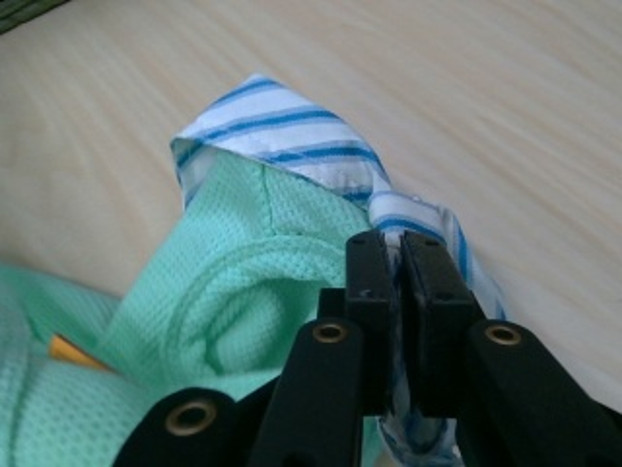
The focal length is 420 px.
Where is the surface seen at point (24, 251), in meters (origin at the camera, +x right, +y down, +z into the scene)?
(-0.129, 0.008, 0.201)

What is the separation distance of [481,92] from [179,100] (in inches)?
6.18

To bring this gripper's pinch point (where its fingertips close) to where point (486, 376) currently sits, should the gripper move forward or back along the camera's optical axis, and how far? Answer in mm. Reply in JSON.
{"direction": "back", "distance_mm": 51}

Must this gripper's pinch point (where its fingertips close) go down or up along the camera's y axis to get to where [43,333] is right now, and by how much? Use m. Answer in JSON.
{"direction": "down", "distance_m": 0.030}

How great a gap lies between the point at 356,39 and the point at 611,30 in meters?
0.140

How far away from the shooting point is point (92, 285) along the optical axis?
7.47 inches

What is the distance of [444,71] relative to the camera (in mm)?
217

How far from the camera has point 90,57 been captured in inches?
9.86

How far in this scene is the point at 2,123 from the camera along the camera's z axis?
23.6cm

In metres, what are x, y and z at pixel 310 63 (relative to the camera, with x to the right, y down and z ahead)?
(0.000, -0.092, 0.230)

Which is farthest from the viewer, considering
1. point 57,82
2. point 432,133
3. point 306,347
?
point 57,82

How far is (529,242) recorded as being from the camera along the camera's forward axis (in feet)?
0.566

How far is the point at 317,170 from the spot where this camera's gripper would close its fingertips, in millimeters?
55

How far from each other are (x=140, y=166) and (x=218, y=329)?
101 mm

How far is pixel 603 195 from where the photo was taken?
0.177m

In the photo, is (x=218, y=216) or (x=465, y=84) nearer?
(x=218, y=216)

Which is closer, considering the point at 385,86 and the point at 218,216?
the point at 218,216

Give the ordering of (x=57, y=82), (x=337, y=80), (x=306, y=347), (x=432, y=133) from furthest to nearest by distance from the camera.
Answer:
(x=57, y=82), (x=337, y=80), (x=432, y=133), (x=306, y=347)

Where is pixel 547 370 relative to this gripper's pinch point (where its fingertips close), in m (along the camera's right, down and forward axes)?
(0.016, 0.012, -0.052)

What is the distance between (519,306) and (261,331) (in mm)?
102

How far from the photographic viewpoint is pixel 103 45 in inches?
9.98

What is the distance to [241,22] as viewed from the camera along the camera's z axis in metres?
0.249

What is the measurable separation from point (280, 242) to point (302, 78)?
12.0cm

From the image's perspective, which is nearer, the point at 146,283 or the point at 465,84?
the point at 146,283

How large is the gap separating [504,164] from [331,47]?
0.114 m

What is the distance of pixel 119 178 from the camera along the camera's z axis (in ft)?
0.696

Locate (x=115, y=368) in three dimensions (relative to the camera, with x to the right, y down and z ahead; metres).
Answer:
(-0.072, 0.050, 0.162)
